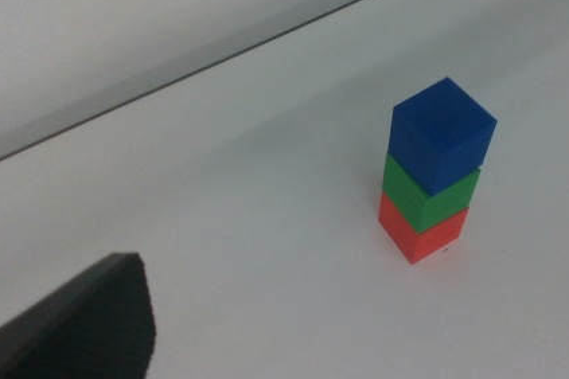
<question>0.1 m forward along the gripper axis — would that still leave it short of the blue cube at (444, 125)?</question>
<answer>Yes.</answer>
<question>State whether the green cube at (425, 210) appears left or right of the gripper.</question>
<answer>right</answer>
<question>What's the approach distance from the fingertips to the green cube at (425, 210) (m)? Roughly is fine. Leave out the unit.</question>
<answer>0.28</answer>
